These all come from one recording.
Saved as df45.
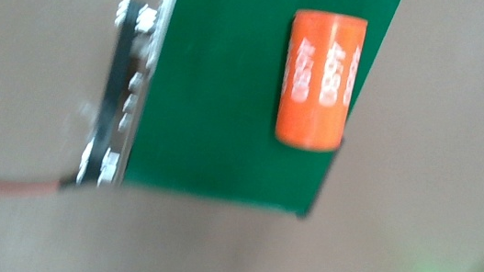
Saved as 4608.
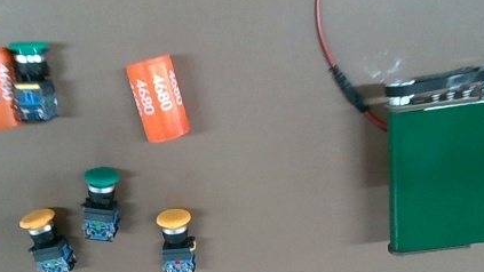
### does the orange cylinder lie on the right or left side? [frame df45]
right

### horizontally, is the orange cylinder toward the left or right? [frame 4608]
left

